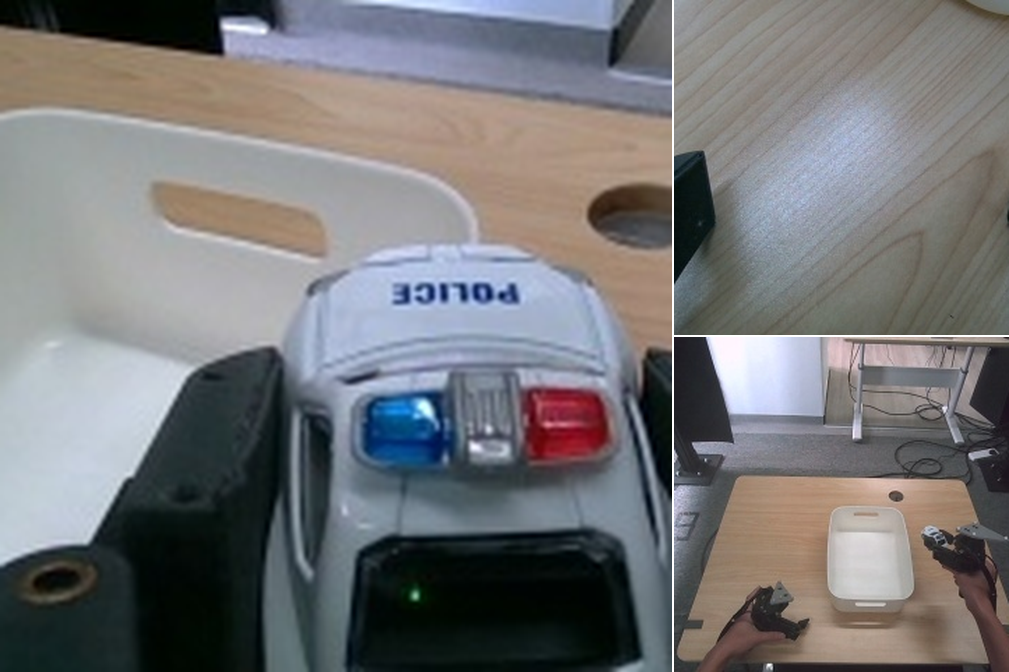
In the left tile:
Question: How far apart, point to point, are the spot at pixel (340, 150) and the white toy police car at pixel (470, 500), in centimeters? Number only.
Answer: 39.9

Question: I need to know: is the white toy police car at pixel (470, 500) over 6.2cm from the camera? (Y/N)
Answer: Y

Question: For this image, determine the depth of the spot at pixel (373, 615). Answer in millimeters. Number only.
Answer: 80

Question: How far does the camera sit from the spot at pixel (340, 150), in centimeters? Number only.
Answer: 46.7

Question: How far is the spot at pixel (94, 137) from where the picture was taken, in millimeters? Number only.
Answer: 325

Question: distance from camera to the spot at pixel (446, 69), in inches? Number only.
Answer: 71.8

